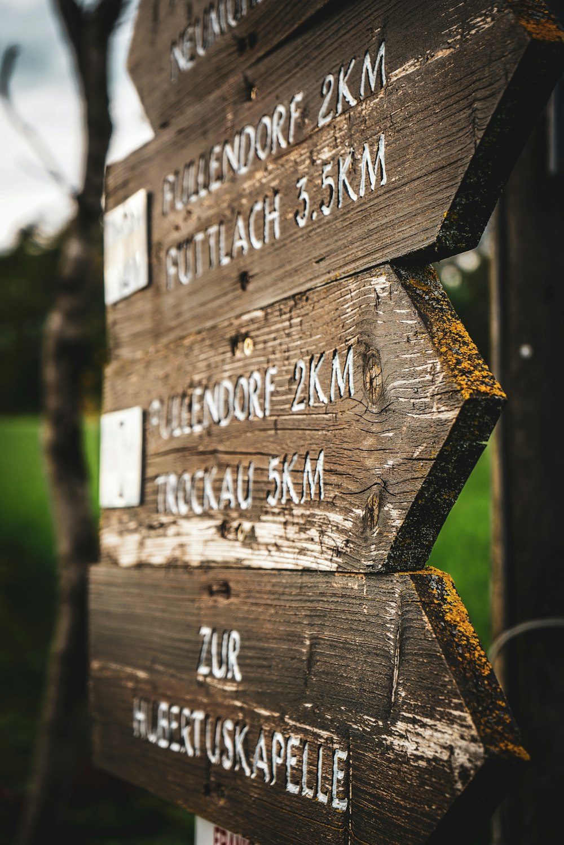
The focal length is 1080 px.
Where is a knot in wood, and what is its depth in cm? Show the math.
Pixel: (372, 377)
Edge pixels: (372, 352), (373, 404)
Apparent size = √((373 − 372)² + (404 − 352)²) = 52 px
Real size ≈ 3.2 cm
Distance = focal length × real size / apparent size = 1080 × 3.2 / 52 = 66.5 cm
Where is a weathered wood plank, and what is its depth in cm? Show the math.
Pixel: (310, 428)
Edge pixels: (104, 513), (486, 368)
Apparent size = √((486 − 104)² + (513 − 368)²) = 409 px
Real size ≈ 26.9 cm
Distance = focal length × real size / apparent size = 1080 × 26.9 / 409 = 71.0 cm
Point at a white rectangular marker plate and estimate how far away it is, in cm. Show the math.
Pixel: (126, 248)
Edge pixels: (118, 301), (133, 194)
Apparent size = √((133 − 118)² + (301 − 194)²) = 108 px
Real size ≈ 9.8 cm
Distance = focal length × real size / apparent size = 1080 × 9.8 / 108 = 98.0 cm
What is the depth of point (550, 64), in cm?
58.4
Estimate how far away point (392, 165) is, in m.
0.658
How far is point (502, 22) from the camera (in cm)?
59.3
